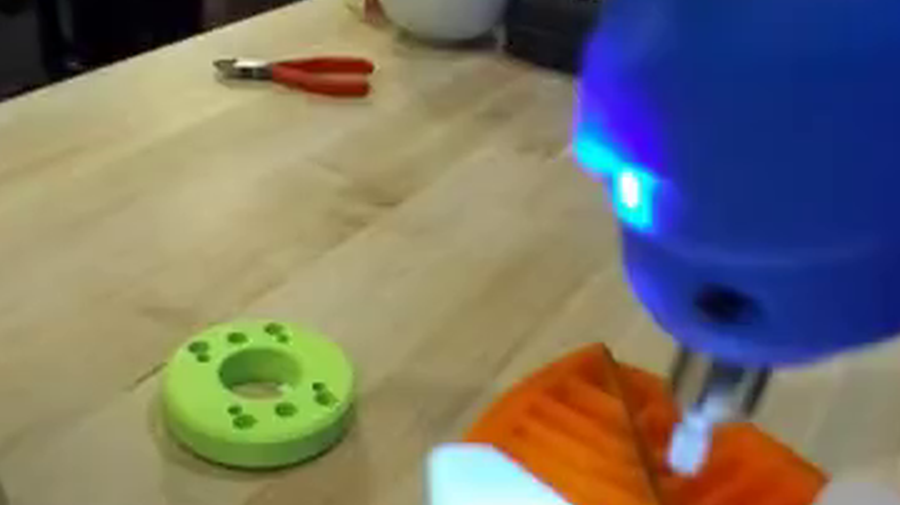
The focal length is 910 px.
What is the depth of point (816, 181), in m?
0.076
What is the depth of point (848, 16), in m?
0.067
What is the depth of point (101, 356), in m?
0.449
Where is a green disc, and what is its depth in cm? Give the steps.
Pixel: (256, 373)
Edges: (163, 393), (353, 393)
Size in pixels = 353 − 163 = 190 px
Actual size ≈ 8.3 cm
Distance from the camera = focal length × actual size / size in pixels = 910 × 8.3 / 190 = 39.8 cm
